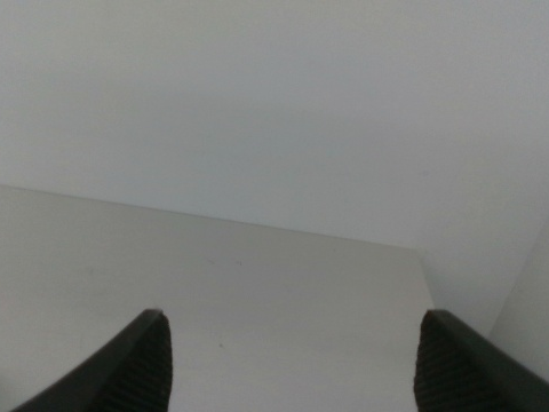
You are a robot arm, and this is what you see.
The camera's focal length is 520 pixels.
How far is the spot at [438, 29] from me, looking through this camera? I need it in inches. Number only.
21.7
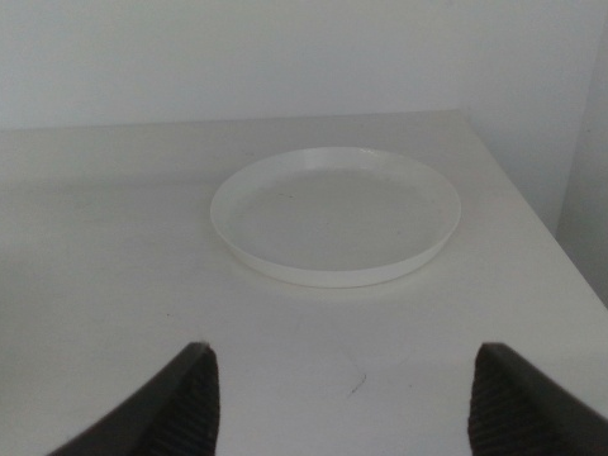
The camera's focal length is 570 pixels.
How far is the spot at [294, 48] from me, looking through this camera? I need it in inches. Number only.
23.1
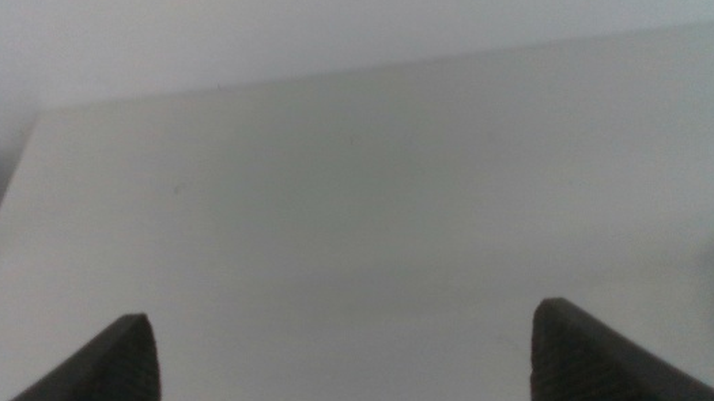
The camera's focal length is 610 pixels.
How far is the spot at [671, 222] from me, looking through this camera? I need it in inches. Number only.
16.9
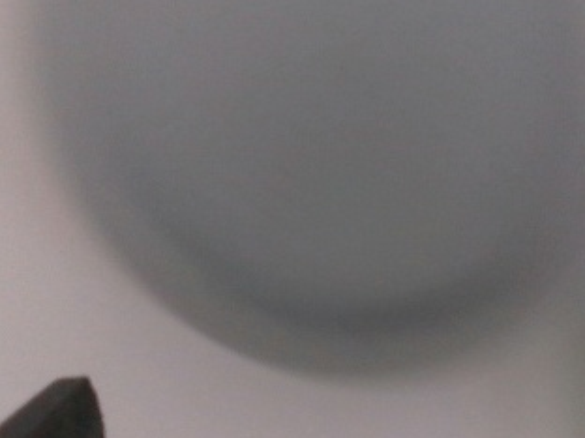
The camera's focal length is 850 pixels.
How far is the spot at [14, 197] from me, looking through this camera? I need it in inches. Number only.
10.2
